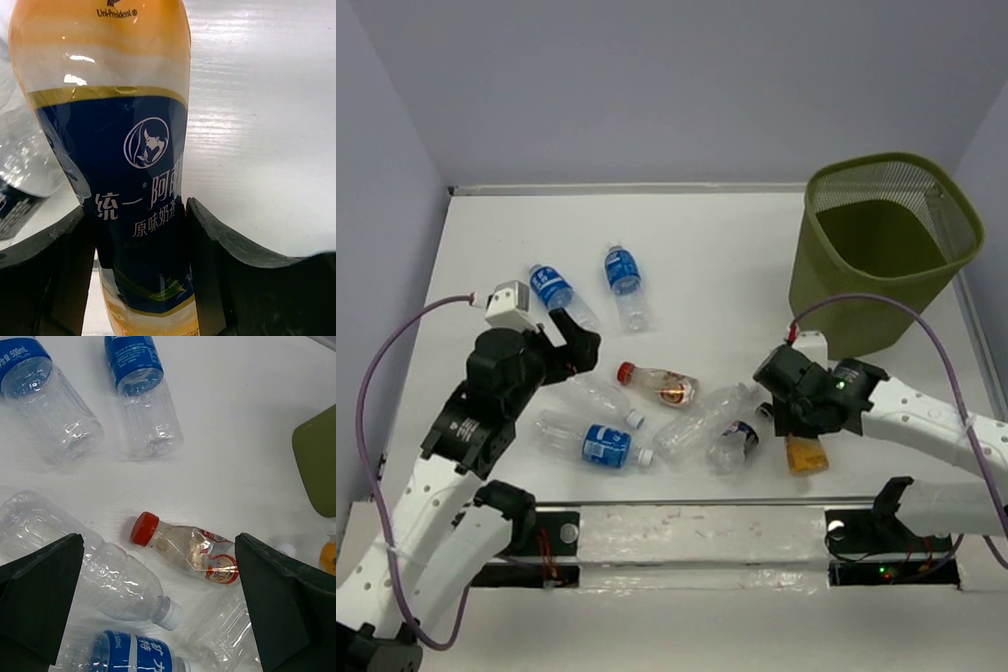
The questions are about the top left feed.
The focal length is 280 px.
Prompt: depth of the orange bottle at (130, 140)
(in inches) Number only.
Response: 3.4

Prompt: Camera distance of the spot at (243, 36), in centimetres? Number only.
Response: 18.9

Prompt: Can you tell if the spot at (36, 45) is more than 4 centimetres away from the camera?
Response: Yes.

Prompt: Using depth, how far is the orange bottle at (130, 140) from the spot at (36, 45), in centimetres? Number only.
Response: 3.7

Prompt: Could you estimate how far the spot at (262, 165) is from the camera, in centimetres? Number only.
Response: 22.8

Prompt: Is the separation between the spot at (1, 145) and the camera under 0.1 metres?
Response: No.

